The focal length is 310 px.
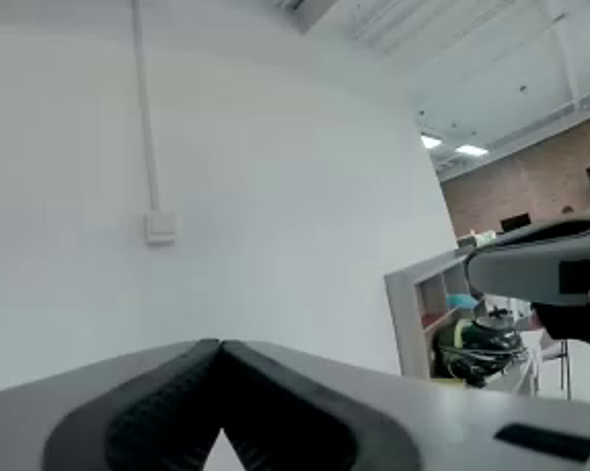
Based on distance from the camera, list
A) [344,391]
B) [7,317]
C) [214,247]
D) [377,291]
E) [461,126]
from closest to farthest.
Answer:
1. [344,391]
2. [7,317]
3. [214,247]
4. [377,291]
5. [461,126]

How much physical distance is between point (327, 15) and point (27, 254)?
5.690 ft

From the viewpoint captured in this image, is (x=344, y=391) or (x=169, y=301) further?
(x=169, y=301)

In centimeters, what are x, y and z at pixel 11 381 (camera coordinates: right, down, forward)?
(-62.8, 37.5, 51.2)

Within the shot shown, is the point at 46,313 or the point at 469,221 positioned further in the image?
the point at 469,221

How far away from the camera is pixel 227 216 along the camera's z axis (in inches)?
38.98

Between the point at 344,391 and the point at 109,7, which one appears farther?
the point at 109,7

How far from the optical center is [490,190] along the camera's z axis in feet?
17.869

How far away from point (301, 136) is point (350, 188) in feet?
1.109

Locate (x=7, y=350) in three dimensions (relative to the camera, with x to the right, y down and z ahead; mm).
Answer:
(-642, 301, 517)

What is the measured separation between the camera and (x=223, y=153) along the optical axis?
3.376 ft

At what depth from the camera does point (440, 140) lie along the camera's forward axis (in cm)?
405.5

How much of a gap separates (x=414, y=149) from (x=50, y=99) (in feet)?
6.738

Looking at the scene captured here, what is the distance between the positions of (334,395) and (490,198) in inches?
255.24

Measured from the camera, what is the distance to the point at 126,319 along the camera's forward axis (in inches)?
28.60

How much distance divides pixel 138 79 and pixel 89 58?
182 mm

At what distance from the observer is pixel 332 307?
1222mm

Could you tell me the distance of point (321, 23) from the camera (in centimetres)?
152.0

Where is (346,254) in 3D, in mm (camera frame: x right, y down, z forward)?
(215, 78, 1337)

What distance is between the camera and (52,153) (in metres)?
0.650

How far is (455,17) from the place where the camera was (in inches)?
76.21

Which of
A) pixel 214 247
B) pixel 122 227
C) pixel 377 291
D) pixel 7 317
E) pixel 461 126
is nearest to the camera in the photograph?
pixel 7 317

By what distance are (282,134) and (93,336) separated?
100.2 cm
